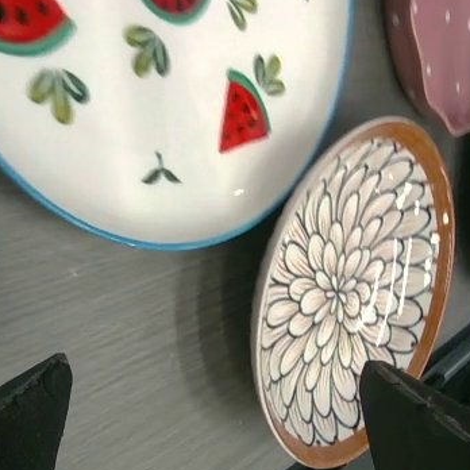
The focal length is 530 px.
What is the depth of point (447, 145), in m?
0.420
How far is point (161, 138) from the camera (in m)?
0.221
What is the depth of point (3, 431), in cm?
10.1
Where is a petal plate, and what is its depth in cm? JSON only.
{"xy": [351, 288], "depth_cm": 34.3}
